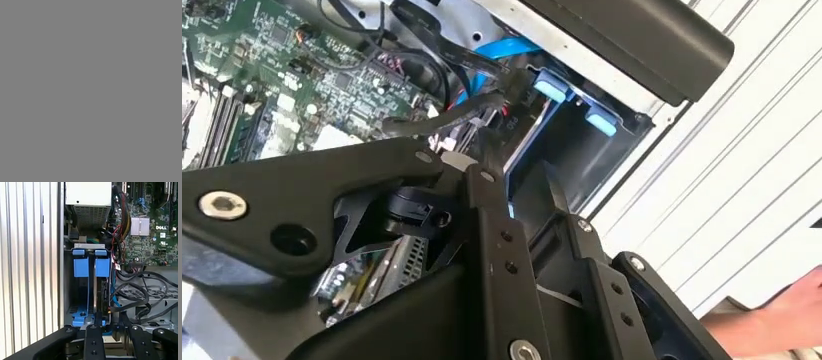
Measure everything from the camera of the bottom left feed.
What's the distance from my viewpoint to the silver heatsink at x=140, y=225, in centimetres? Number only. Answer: 34.2
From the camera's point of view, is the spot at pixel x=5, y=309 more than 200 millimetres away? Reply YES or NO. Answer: YES
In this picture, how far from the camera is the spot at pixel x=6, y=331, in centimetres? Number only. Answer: 36.2
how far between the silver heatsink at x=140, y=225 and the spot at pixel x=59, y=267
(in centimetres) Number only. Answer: 23.5
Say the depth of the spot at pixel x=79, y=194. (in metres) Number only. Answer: 0.199
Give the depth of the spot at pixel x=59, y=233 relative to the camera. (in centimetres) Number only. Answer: 20.0
